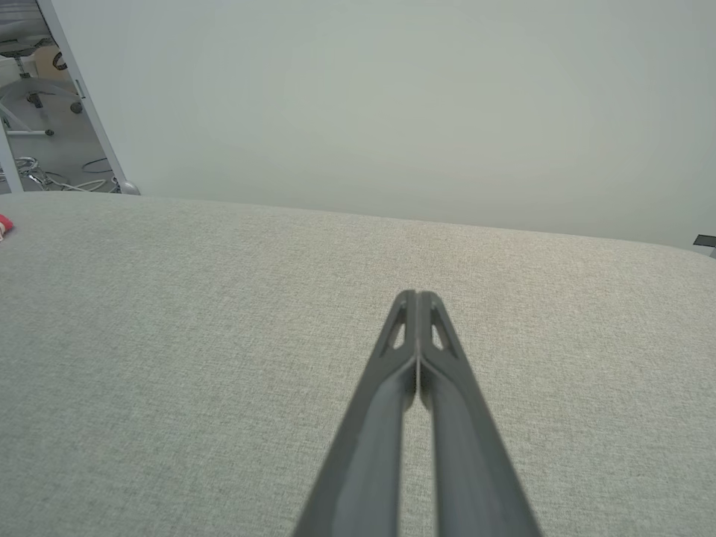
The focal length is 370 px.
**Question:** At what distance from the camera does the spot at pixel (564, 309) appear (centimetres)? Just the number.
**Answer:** 30.8

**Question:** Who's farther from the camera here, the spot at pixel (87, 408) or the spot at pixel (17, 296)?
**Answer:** spot at pixel (17, 296)

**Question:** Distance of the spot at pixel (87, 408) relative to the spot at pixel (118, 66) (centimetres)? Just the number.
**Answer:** 69.1

